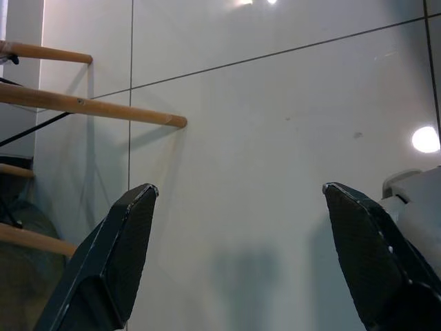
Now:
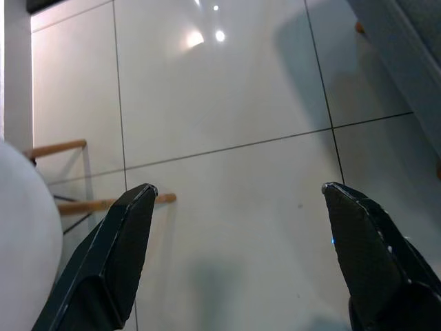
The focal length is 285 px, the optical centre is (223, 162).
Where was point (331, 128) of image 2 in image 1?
[423, 18]
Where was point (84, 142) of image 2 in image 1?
[90, 58]
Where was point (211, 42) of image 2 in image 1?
out of view
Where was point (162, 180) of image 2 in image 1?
[171, 101]
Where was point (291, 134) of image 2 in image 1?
[355, 30]
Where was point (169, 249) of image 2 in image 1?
[171, 188]
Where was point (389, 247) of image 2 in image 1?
on the gripper
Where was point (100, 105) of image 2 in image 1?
[112, 13]
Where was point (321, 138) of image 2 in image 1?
[405, 34]
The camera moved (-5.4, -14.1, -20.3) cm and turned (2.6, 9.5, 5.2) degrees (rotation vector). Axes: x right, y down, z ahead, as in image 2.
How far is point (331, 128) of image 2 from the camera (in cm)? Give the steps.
Same point in image 1: (423, 18)
Lens distortion: small
With the camera's turn undone = (423, 18) rotated by (-2.6, -9.5, -5.2) degrees = (345, 32)
Parallax in y = 32 - 128 = -96 px
Pixels from centre = 32 - 162 = -130 px
Depth = (focal length * move down - pixels from centre * move ahead) / parallax = (285 * (-14.1) - (-130) * (-20.3)) / (-96) = (-4018.5 - 2639) / (-96) = -6657.5 / (-96) = 69.3 cm
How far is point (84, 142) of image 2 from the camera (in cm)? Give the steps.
Same point in image 1: (90, 58)
Lens distortion: small
With the camera's turn undone = (90, 58) rotated by (-2.6, -9.5, -5.2) degrees = (20, 78)
Parallax in x = 20 - 84 = -64 px
Pixels from centre = 20 - 223 = -203 px
Depth = (focal length * move right - pixels from centre * move ahead) / parallax = (285 * (-5.4) - (-203) * (-20.3)) / (-64) = (-1539 - 4120.9) / (-64) = -5659.9 / (-64) = 88.4 cm
